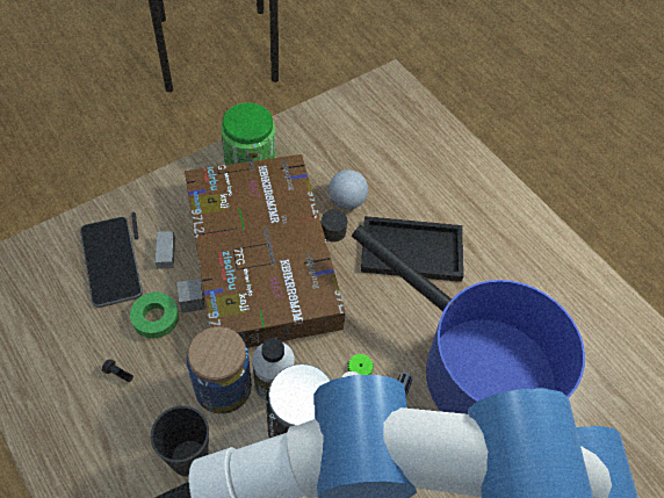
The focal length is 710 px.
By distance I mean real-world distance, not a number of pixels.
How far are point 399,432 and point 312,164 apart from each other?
0.66 m

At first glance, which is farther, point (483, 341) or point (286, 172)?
point (286, 172)

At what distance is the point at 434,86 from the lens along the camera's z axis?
8.608ft

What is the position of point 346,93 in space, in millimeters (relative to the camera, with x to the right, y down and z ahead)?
(28, -298, 1360)

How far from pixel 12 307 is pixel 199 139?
4.664 feet

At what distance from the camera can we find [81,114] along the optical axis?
245.5 cm

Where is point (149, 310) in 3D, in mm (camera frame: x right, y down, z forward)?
(-278, 94, 1083)

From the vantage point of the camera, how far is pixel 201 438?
95.2cm

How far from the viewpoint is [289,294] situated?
1049mm

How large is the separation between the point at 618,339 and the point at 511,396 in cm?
51.7

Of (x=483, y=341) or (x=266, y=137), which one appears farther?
(x=266, y=137)

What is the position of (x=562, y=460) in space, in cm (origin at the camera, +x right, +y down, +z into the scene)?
(20.5, 18.8, 63.1)

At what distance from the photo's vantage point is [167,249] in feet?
3.68

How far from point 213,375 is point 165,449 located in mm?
125

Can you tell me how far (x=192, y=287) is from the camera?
3.514 feet

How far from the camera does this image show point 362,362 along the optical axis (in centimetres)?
104.5

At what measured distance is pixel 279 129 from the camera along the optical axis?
1301 mm

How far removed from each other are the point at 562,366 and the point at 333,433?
18.10 inches

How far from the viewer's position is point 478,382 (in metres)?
1.05

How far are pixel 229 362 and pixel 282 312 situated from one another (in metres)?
0.14
